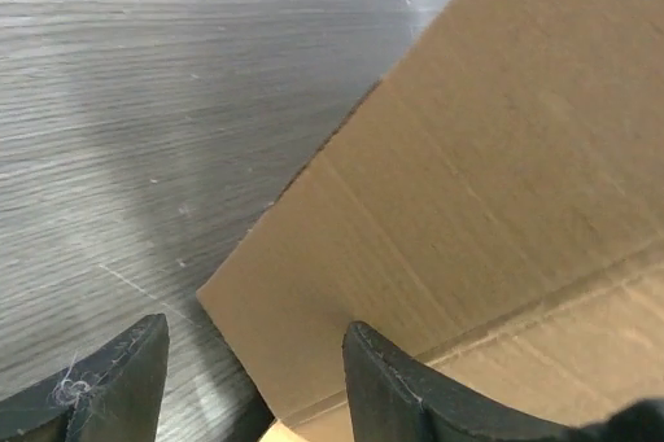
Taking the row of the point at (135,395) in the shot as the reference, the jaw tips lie above it.
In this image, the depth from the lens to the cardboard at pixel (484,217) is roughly 0.109 m.
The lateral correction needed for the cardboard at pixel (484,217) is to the right.
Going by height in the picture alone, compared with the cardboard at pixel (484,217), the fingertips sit lower.
